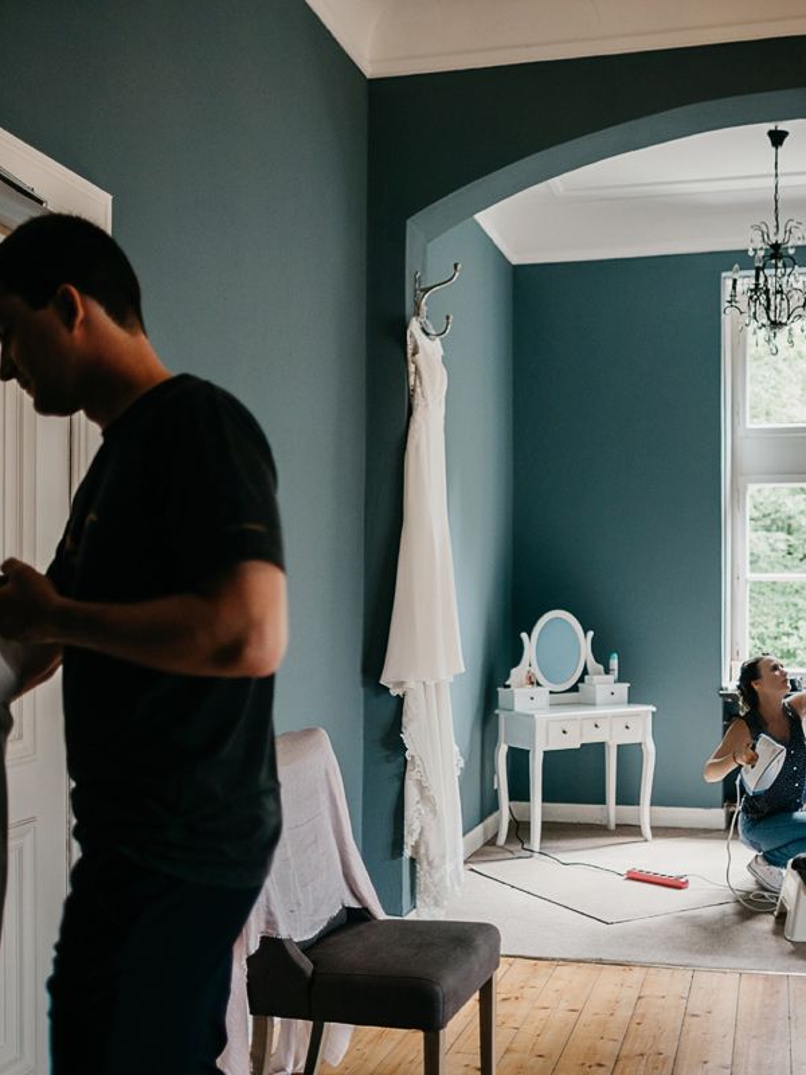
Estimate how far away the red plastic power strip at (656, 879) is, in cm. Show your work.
Edge pixels: (624, 874), (688, 884)
Actual span ≈ 27.3 cm
Apparent span = √((688 − 624)² + (884 − 874)²) = 65 px
Focal length ≈ 1330 px
Distance from the camera = focal length × actual span / apparent span = 1330 × 27.3 / 65 = 558.6 cm
